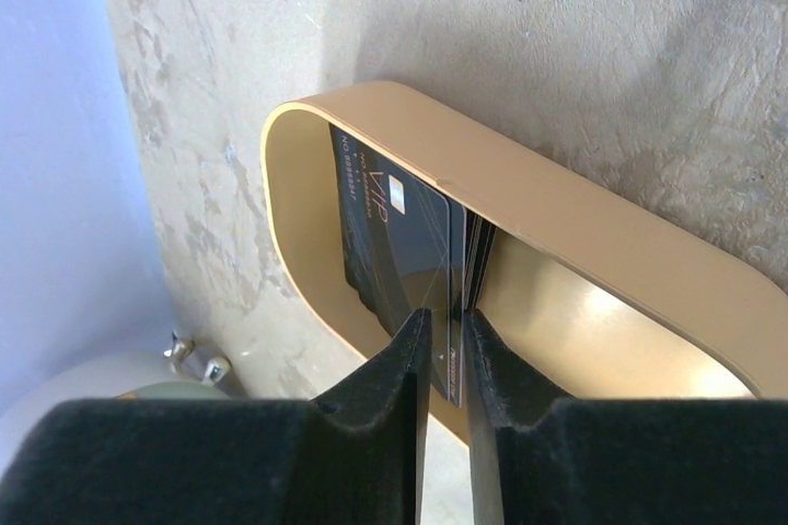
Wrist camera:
In which lateral direction, left or right, does the tray at x=636, y=246 sit relative to the gripper? Use a full sentence.
Answer: Relative to my fingers, the tray at x=636, y=246 is on my right.
How far back from the lens is the tray at x=636, y=246? Use a full sentence.
Answer: The tray at x=636, y=246 has a depth from the camera of 11.4 centimeters.
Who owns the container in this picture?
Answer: Can't tell from the photo
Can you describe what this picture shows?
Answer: A black gripper reaches into a tan, rounded container holding several dark cards marked VIP, set on a mottled grey surface.
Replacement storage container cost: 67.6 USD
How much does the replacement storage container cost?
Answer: The replacement storage container costs 67.6 USD.
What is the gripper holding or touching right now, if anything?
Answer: A dark card, it seems
